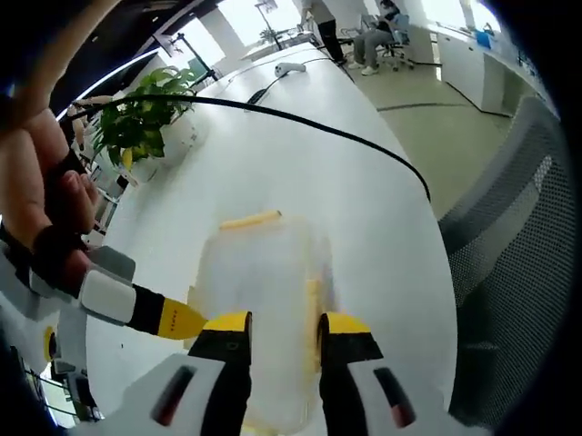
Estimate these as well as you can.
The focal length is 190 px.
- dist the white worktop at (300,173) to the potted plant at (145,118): 458 mm
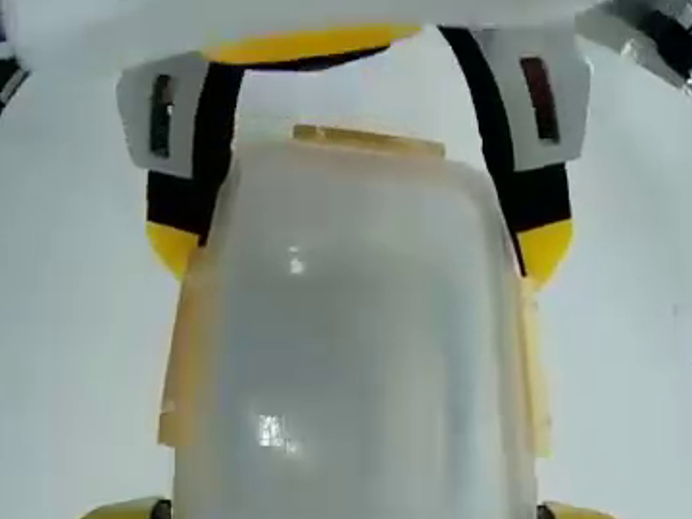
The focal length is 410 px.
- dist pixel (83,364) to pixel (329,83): 253 mm
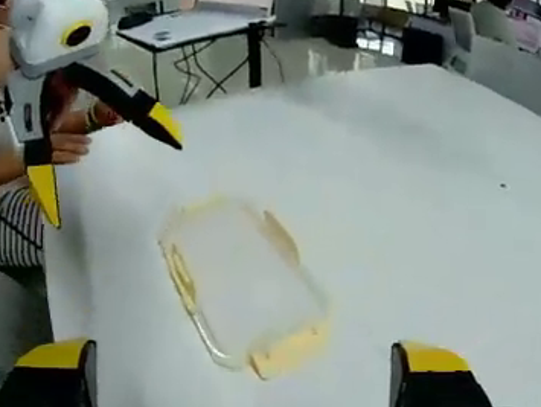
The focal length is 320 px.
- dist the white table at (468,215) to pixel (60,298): 472 mm
